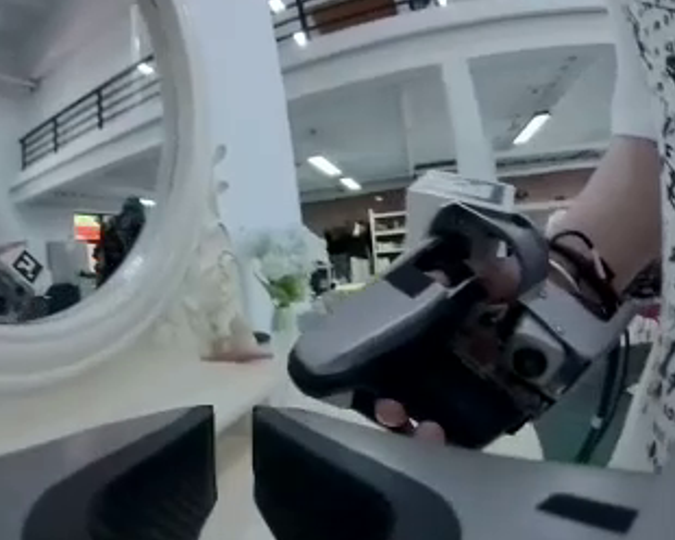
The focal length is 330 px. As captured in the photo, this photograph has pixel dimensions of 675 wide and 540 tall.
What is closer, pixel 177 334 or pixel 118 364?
pixel 118 364

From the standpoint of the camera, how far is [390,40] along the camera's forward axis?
2636 millimetres

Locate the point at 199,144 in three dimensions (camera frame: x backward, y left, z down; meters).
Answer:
(-0.420, 0.192, -0.182)

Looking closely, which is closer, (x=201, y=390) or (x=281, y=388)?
(x=201, y=390)

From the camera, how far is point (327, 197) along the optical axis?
16.792 feet

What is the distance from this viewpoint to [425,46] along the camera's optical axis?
8.560 ft

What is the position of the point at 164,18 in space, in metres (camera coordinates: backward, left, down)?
(-0.371, 0.241, -0.390)

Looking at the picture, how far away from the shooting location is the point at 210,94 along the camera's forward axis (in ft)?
1.477

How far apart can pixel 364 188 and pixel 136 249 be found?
4916mm

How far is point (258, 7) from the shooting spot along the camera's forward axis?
2.955 ft

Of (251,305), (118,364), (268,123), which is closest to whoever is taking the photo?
(118,364)

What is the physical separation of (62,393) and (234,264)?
1.095 ft

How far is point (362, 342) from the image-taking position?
149 millimetres

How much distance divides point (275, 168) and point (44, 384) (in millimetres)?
739

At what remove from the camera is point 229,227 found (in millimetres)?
509

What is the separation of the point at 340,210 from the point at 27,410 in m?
5.074

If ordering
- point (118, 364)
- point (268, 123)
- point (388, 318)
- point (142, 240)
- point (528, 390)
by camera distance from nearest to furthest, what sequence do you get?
point (388, 318) < point (528, 390) < point (118, 364) < point (142, 240) < point (268, 123)

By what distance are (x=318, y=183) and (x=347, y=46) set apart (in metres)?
2.521

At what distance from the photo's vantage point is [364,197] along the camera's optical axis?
16.678 feet

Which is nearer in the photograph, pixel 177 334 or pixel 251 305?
pixel 177 334

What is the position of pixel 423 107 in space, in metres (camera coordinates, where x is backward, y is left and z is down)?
(-3.827, -1.113, -1.921)

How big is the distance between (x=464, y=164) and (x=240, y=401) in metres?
2.762

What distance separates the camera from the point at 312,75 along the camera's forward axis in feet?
9.353
